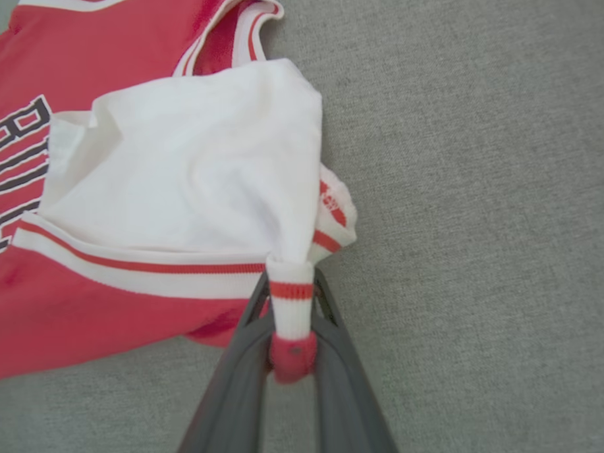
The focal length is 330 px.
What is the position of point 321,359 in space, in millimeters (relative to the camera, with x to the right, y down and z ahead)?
(4, 29, 70)

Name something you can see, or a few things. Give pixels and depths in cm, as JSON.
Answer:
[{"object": "white sleeve", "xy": [192, 158], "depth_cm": 12.0}]

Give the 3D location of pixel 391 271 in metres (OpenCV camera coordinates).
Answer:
(0.034, 0.017, 0.126)

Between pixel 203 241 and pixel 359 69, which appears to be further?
pixel 359 69

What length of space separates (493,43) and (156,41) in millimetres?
168

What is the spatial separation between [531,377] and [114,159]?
0.180 m

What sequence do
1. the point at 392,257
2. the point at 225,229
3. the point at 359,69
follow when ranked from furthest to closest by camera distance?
the point at 359,69
the point at 392,257
the point at 225,229

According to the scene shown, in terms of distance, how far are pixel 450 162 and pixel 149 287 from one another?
0.416 ft

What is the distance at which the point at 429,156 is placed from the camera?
5.31 inches

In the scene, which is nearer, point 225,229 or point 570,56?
point 225,229

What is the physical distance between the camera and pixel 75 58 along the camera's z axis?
0.595 feet

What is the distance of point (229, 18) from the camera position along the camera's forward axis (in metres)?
0.168

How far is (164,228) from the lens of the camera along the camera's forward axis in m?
0.117

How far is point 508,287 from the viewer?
0.385 feet

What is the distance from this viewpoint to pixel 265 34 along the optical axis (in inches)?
6.91

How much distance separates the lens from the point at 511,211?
0.401 ft

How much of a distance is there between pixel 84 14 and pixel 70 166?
12.1cm

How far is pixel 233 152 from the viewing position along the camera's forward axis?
0.372ft
